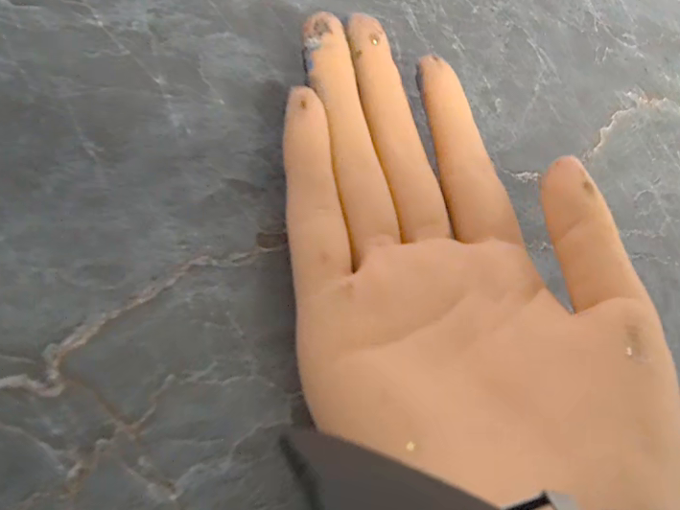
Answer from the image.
farther object (the spot at pixel 400,101 | the spot at pixel 141,338) ... the spot at pixel 400,101
closer one (the spot at pixel 448,362, the spot at pixel 191,196) ... the spot at pixel 448,362
lens-to-spot at pixel 368,212 distance ... 170 mm
range to the spot at pixel 217,405 ... 144 mm
the spot at pixel 397,396 depth ... 139 mm
